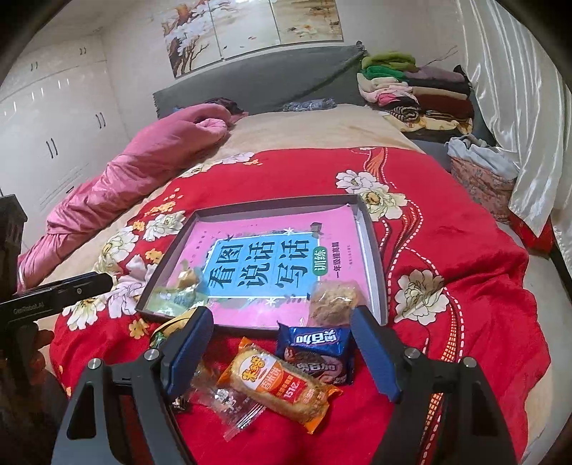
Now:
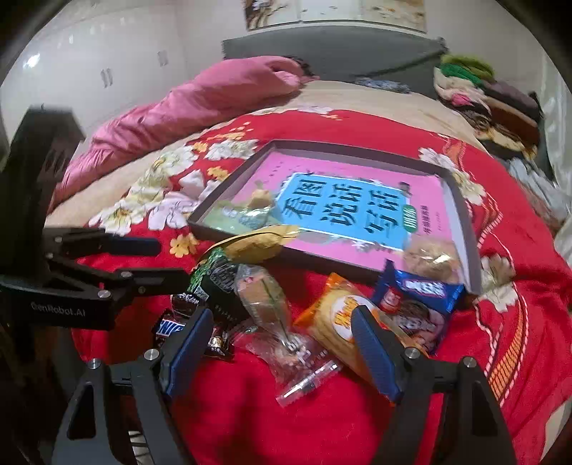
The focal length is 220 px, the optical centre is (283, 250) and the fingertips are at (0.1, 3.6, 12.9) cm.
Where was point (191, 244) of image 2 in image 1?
[143, 327]
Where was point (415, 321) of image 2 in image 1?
[316, 365]
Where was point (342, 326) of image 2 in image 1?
[249, 380]
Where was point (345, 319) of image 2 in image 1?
[252, 374]
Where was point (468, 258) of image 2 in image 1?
[377, 287]
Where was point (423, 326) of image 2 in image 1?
[325, 367]
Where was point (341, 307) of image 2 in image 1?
[248, 365]
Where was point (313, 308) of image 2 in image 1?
[227, 370]
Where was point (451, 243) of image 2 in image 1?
[351, 283]
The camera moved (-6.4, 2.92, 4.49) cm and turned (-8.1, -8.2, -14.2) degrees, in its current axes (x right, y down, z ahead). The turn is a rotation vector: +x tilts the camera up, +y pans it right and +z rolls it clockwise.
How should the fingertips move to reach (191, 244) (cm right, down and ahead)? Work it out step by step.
Match in image 1: (143, 327)
Lens distortion: too large to triangulate
Estimated depth ≈ 22.1 cm
Right of the camera ≈ -9.9 cm
Down from the camera ≈ -0.6 cm
Offset = (right, down, depth) − fingertips = (-9.9, -0.6, 22.1) − (0.1, 3.6, 12.9) = (-10.0, -4.2, 9.2) cm
Is that point where the fingertips would close? no
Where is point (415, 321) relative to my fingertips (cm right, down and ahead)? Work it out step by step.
Match in image 1: (316, 365)
Lens distortion: too large to triangulate
Estimated depth ≈ 12.9 cm
Right of the camera ≈ 9.3 cm
Down from the camera ≈ 5.0 cm
Offset = (right, down, depth) − fingertips = (9.3, 5.0, 12.9) − (0.1, 3.6, 12.9) = (9.2, 1.4, 0.0) cm
Is that point where the fingertips would close? no
